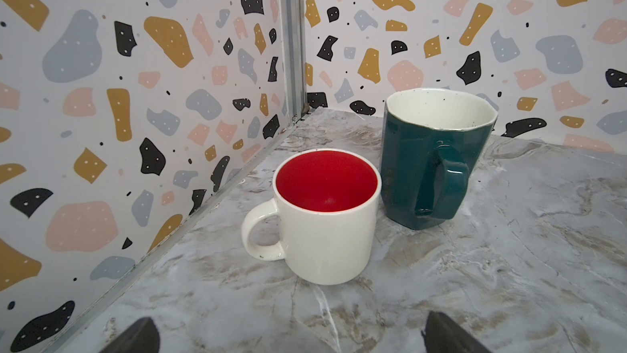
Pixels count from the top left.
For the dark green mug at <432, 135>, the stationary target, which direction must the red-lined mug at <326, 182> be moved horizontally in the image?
right
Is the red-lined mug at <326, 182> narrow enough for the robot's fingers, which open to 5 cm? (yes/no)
no
